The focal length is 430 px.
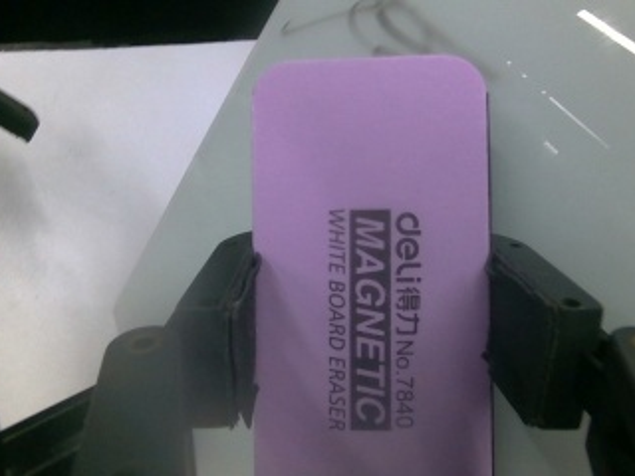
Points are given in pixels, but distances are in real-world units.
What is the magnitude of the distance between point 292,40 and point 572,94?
9.5cm

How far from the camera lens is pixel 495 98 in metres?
0.11

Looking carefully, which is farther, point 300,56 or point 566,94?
point 300,56

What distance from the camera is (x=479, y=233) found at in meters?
0.08

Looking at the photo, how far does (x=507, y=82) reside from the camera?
0.10m

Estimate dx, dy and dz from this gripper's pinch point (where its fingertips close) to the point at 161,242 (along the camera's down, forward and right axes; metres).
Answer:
(-0.004, 0.110, -0.091)

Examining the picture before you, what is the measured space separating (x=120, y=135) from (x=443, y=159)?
356 mm

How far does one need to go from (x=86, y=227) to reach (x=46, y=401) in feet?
0.40

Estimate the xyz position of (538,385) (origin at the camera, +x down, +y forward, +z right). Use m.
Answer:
(0.023, 0.067, 0.035)

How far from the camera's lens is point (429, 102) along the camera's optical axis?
3.16 inches

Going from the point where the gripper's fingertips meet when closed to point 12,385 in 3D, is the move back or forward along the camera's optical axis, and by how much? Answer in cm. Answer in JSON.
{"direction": "forward", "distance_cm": 13.2}

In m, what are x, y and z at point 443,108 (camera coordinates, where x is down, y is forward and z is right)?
(-0.024, 0.080, 0.024)

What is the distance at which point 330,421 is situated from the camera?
83 millimetres

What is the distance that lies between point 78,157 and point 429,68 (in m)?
0.34

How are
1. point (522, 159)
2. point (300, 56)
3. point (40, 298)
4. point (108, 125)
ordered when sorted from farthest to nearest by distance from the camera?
point (108, 125) > point (40, 298) > point (300, 56) > point (522, 159)

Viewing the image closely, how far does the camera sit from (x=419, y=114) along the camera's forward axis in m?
0.08

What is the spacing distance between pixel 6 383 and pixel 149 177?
0.17m

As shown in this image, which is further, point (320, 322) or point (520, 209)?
point (520, 209)

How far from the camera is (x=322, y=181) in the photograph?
0.08m

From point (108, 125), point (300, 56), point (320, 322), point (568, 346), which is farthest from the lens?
point (108, 125)

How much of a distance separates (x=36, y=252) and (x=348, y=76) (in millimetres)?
289

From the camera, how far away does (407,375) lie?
3.19 inches

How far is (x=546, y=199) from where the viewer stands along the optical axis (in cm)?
10.3

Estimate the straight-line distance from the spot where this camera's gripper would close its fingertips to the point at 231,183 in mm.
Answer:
85

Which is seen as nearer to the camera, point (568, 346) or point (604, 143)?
point (568, 346)

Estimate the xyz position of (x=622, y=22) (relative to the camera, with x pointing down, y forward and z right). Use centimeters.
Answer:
(-4.6, 8.9, 6.5)

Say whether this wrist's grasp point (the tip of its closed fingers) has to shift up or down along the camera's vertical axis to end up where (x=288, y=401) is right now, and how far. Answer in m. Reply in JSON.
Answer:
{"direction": "down", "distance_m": 0.026}
